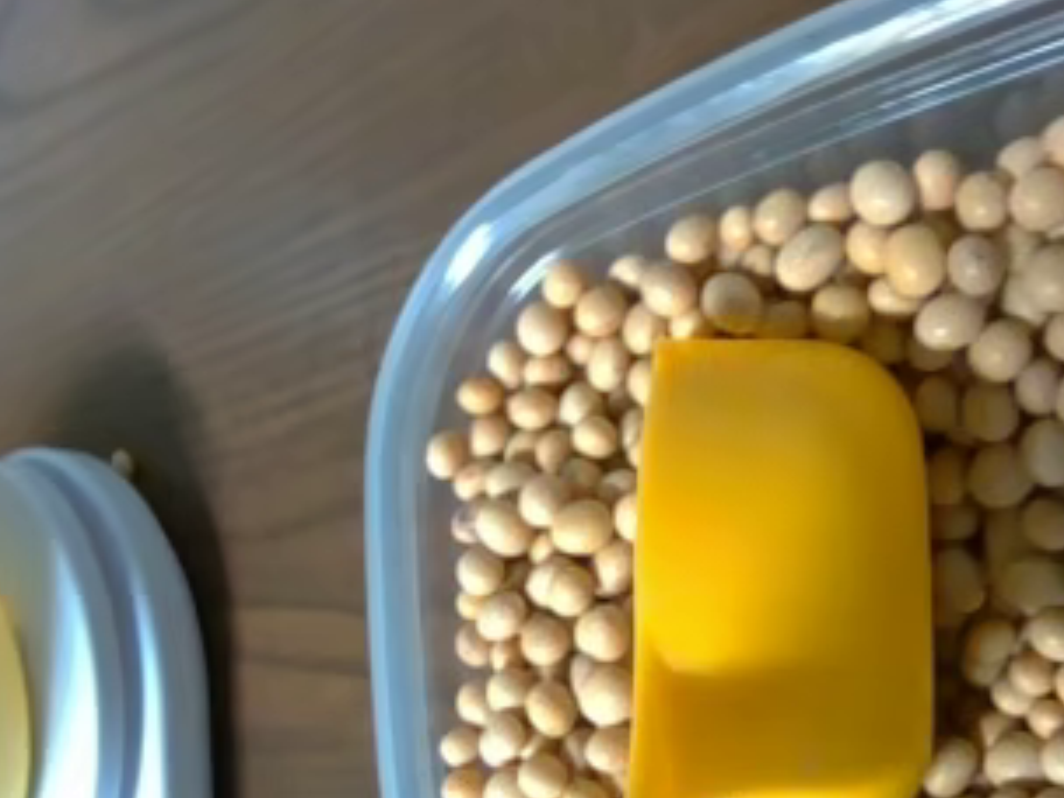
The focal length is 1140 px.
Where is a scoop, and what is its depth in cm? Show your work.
Location: (782, 635)
Endpoints: (639, 616), (929, 630)
Size in the image = sqrt((929 - 639)^2 + (630 - 616)^2) = 290 px
Physical size ≈ 3.3 cm
Distance from the camera = focal length * physical size / size in the image = 1140 * 3.3 / 290 = 13.0 cm
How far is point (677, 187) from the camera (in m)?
0.139
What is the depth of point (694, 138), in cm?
13.2
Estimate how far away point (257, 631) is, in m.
0.299
